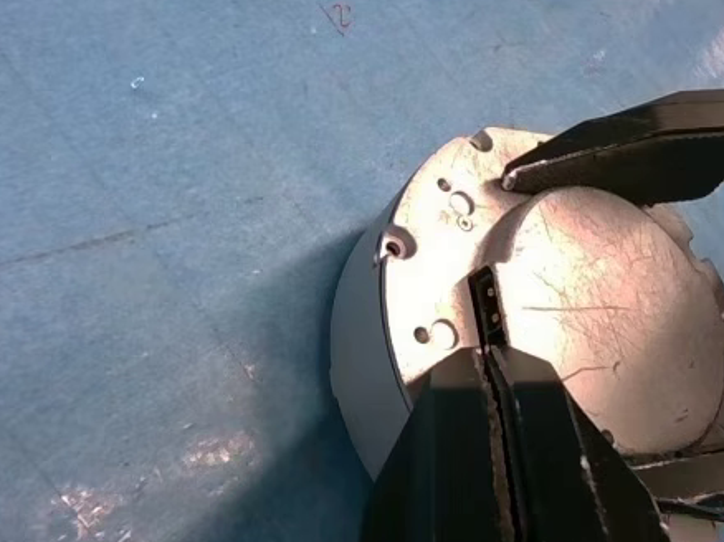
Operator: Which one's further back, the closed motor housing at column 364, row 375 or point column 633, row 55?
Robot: Between the closed motor housing at column 364, row 375 and point column 633, row 55, the greater distance from the camera belongs to point column 633, row 55.
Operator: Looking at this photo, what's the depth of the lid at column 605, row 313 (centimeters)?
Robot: Relative to the camera, the lid at column 605, row 313 sits at a depth of 11.2 cm.
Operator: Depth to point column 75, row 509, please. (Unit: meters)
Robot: The distance between the lens and point column 75, row 509 is 0.106 m.
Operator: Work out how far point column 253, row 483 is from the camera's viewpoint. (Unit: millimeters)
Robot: In this image, the depth of point column 253, row 483 is roughly 119 mm.
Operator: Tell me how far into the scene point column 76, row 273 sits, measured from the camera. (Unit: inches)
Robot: Along the camera's viewing axis, point column 76, row 273 is 4.8 in out.
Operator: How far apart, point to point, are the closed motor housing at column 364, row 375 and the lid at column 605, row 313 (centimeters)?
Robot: The actual distance between the closed motor housing at column 364, row 375 and the lid at column 605, row 313 is close to 4.4 cm.
